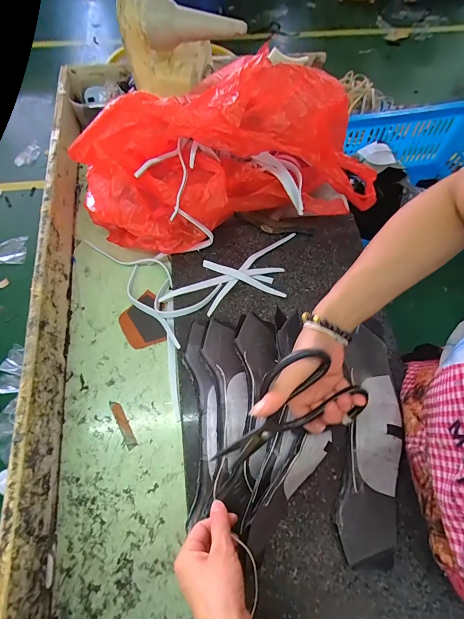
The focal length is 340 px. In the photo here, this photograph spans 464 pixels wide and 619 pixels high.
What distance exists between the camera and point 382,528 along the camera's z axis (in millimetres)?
423

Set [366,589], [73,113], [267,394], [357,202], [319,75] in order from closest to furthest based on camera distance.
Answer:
[267,394] < [366,589] < [319,75] < [357,202] < [73,113]

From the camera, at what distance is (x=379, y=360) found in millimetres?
519

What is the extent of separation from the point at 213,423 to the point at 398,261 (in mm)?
295

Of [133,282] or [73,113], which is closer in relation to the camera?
[133,282]

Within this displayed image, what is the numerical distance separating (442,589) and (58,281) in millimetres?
664

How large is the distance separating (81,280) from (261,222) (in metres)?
0.331

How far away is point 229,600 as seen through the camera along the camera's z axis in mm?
282

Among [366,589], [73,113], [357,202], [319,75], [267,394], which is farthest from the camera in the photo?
[73,113]

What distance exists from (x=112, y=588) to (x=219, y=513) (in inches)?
7.87

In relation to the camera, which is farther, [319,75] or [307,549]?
[319,75]

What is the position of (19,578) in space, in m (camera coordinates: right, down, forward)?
(-0.223, 0.283, 0.352)

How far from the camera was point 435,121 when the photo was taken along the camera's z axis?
3.099 feet

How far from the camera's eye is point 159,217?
555mm

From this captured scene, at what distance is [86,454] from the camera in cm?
47.8

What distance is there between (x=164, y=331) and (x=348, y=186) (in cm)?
37.8

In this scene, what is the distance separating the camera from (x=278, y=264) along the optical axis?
56.6 centimetres

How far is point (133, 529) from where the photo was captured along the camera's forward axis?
0.444 m

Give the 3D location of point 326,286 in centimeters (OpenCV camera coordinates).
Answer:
(15.6, -3.8, 55.1)

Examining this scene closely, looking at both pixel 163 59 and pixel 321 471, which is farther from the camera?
pixel 163 59

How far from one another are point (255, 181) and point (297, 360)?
12.78 inches

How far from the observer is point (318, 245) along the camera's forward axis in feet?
1.909

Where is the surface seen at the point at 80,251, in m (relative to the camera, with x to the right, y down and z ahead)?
(-0.275, -0.106, 0.606)
